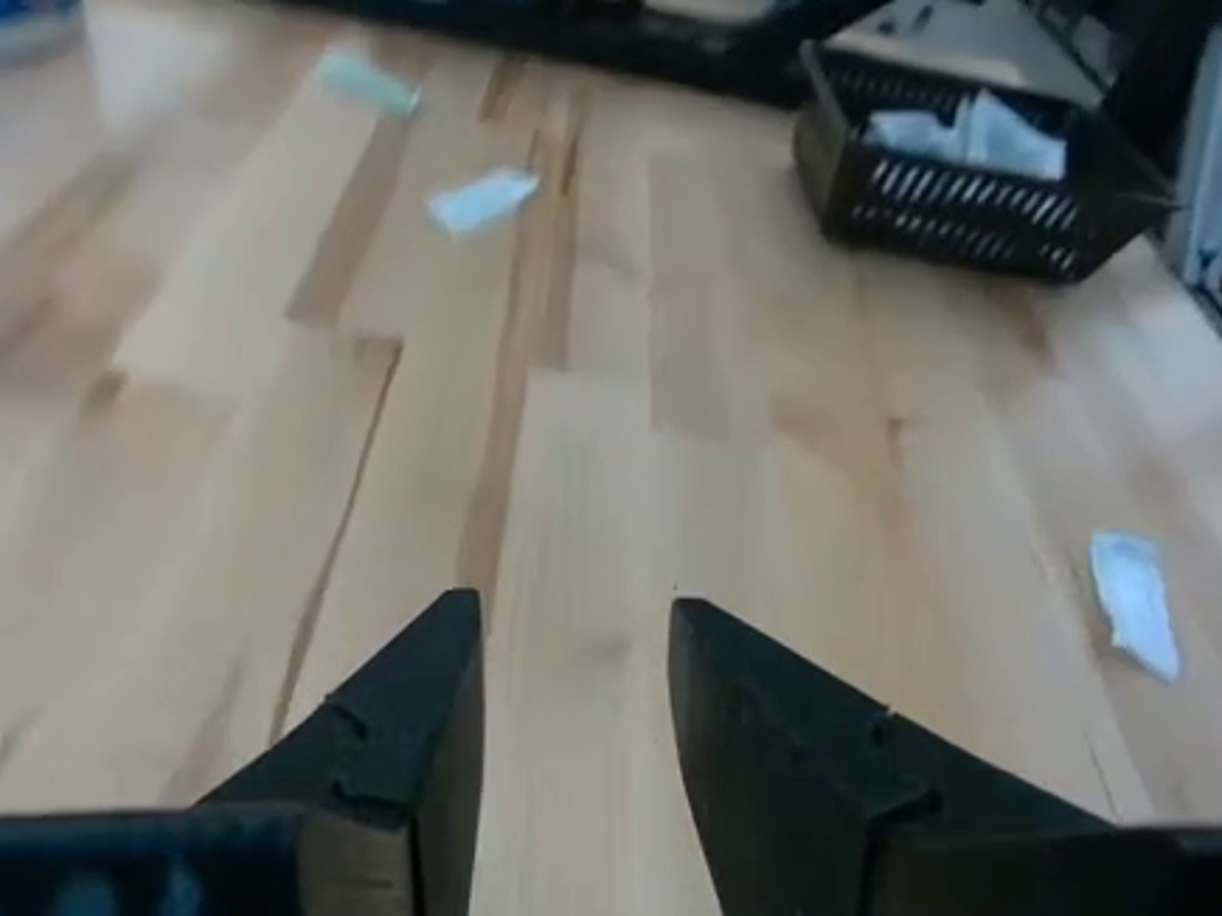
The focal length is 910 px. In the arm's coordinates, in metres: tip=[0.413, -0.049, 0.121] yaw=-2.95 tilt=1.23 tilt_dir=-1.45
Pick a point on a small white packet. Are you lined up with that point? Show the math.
Small white packet: at (1125, 554)
Going straight down, the gripper lands: below the picture
Gap right in the picture ≈ 0.217 m
Gap up in the picture ≈ 0.141 m
Picture right, in the arm's axes = (cos(yaw), sin(yaw)) = (cos(-2.95), sin(-2.95)) = (-0.982, -0.190)
Picture up, in the arm's axes = (-sin(yaw), cos(yaw)) = (0.190, -0.982)
Move = gap right × picture right + gap up × picture up = 0.217 × (-0.982, -0.190) + 0.141 × (0.190, -0.982) = (-0.186, -0.180) m
New position = tip + move = (0.413, -0.049) + (-0.186, -0.180) = (0.227, -0.229) m
Length of the move = √((-0.186)² + (-0.180)²) = 0.259 m
Lined up (within 0.02 m)? 0.259 ≥ 0.02, so no
